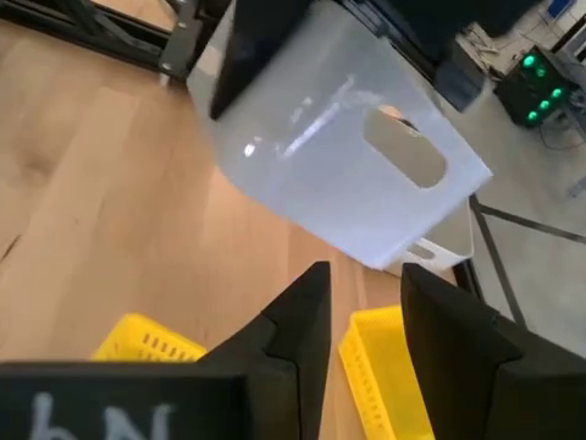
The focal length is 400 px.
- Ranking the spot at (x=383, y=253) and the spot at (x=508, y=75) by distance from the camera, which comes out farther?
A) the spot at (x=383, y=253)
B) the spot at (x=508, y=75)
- B)
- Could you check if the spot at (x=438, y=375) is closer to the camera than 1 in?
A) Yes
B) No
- B)
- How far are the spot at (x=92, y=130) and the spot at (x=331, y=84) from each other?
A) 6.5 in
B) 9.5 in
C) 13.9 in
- C)
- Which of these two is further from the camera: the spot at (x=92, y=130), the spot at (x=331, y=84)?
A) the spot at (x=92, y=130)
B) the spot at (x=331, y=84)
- A)
